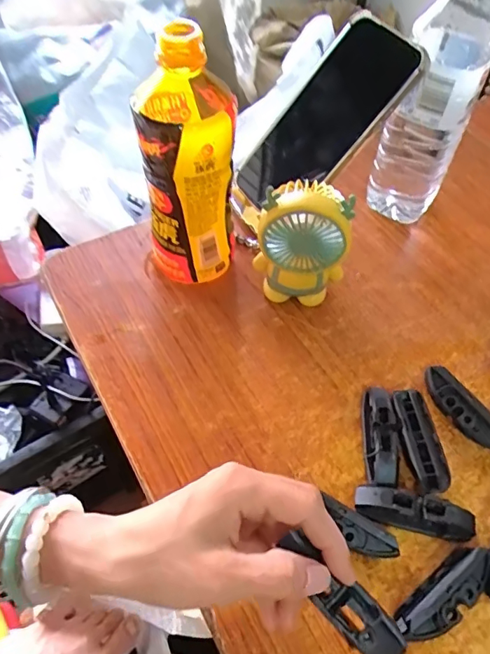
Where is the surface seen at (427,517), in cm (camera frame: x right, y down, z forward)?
(11.1, 11.6, 29.6)

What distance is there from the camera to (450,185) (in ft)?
1.657

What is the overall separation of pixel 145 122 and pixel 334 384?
23.0 centimetres

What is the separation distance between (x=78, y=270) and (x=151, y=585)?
0.950ft

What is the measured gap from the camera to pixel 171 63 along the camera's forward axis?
315mm

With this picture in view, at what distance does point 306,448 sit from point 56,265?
0.272m

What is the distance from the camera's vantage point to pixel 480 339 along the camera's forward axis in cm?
40.0

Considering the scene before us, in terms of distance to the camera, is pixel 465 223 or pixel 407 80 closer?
pixel 407 80

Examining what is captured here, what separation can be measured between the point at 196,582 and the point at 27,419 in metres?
0.561

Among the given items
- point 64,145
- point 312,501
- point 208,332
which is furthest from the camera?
point 64,145

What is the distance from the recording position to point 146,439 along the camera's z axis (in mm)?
343

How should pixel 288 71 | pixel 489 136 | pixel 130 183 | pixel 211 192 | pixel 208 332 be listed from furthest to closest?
pixel 130 183 > pixel 288 71 > pixel 489 136 > pixel 208 332 > pixel 211 192

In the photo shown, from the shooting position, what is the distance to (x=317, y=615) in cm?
27.7

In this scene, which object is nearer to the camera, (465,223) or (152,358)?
(152,358)

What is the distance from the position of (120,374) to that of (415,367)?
230mm

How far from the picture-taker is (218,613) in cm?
27.6

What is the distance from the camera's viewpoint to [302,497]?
0.783 ft

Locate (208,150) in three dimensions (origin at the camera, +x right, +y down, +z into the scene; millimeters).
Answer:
(-25, -118, 325)

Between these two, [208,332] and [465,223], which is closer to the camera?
[208,332]

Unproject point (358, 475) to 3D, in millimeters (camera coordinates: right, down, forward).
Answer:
(77, 100, 329)

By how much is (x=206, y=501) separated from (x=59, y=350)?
0.585m

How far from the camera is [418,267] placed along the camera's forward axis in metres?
0.449

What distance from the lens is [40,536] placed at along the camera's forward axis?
238mm
